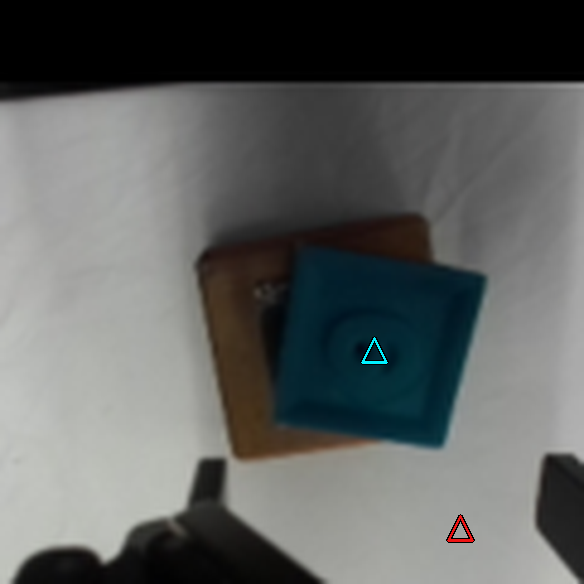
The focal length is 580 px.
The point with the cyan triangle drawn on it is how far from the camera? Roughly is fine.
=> 8 inches
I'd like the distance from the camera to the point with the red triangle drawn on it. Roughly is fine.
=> 11 inches
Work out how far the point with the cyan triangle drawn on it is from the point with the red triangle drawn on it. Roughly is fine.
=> 5 inches
